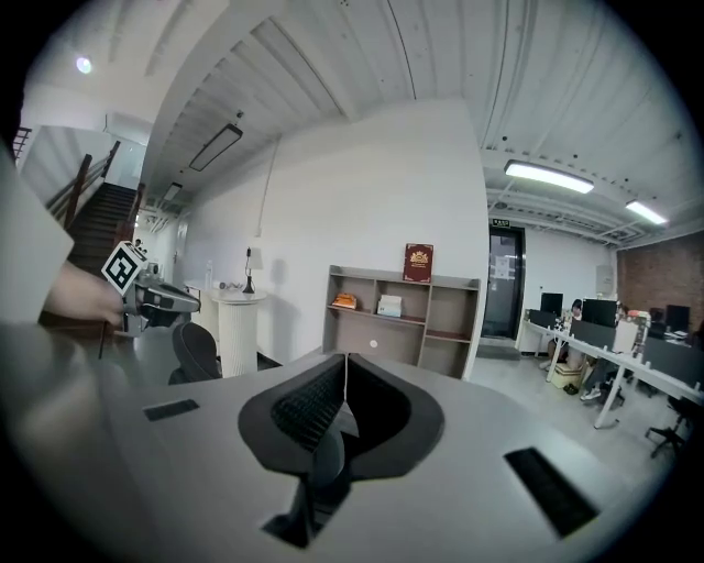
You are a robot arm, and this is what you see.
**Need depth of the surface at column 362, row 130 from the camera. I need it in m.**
~1.182m

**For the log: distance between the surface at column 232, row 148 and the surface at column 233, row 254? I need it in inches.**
~62.1in

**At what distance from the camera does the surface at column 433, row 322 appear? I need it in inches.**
~36.4in

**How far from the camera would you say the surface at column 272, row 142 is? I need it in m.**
~1.694m

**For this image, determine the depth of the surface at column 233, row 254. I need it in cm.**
~181.8cm

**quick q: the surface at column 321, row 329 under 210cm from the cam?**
yes

